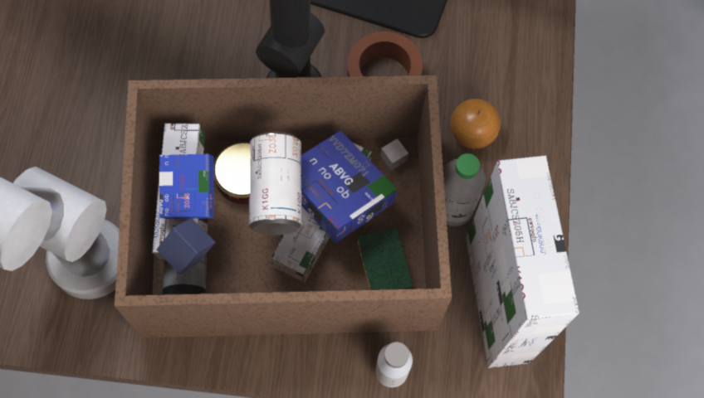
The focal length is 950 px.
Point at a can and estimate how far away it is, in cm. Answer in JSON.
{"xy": [275, 183], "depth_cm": 119.4}
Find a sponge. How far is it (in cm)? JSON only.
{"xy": [384, 260], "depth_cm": 129.6}
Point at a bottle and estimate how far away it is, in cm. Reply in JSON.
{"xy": [462, 188], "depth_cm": 123.4}
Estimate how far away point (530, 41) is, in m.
1.456
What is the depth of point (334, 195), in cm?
125.3
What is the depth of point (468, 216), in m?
1.326
